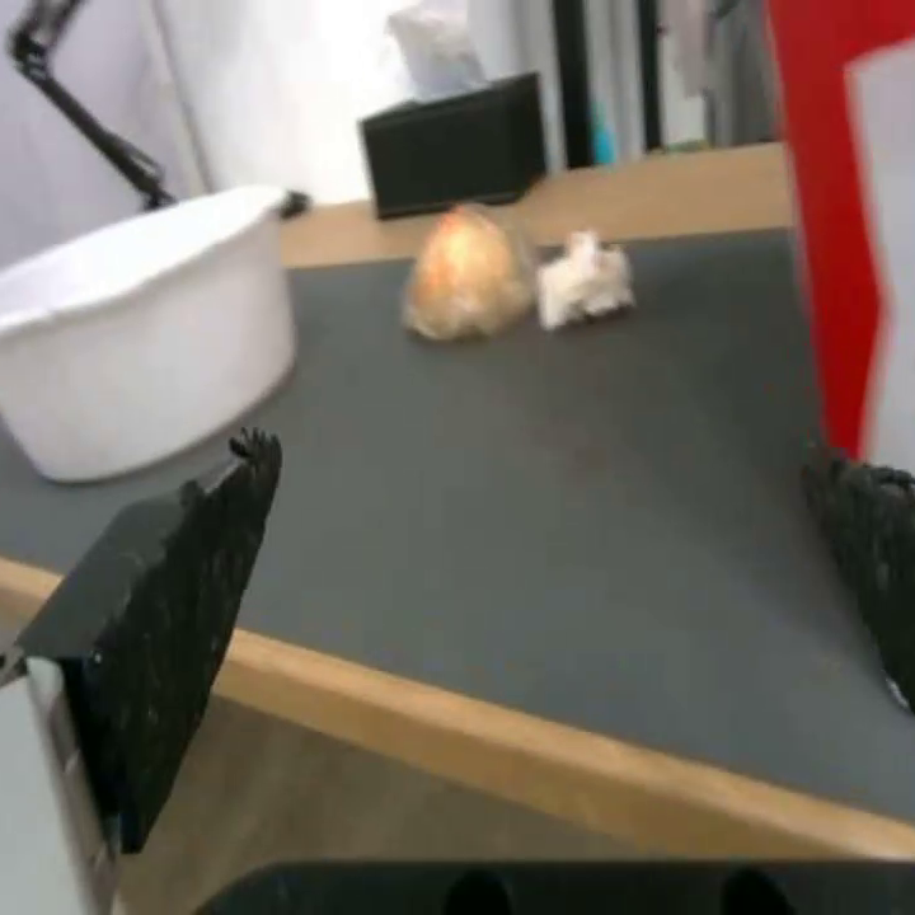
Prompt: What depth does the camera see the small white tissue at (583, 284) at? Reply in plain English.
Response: The z-distance from the camera to the small white tissue at (583, 284) is 0.403 metres.

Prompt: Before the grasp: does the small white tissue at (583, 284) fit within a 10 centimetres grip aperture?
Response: yes

